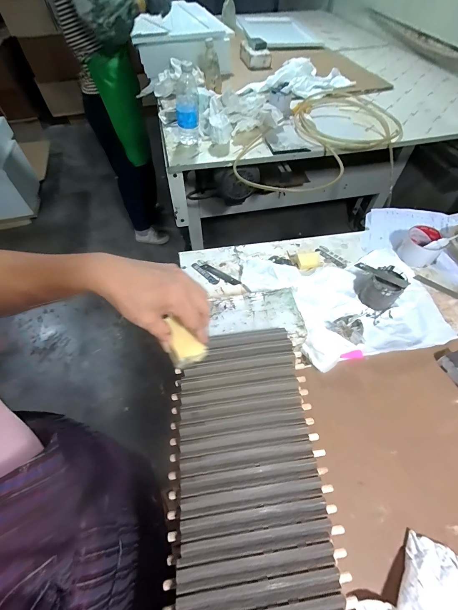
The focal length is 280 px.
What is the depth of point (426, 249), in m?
0.605
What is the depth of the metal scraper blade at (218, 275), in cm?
62.5
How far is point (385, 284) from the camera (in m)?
0.527
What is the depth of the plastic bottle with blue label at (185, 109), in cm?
86.4
